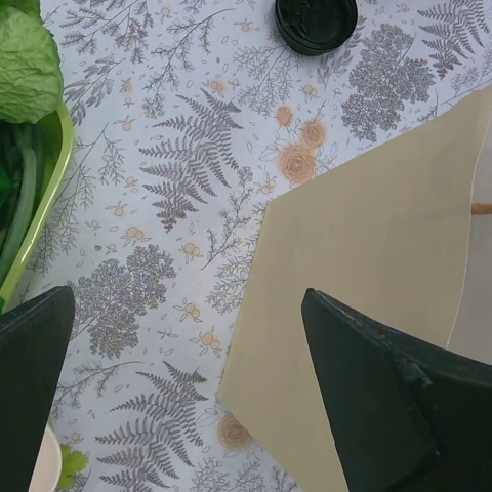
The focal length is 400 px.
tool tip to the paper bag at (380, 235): 128 millimeters
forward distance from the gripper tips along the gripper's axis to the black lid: 395 millimeters
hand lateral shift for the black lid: Right: 137 millimeters
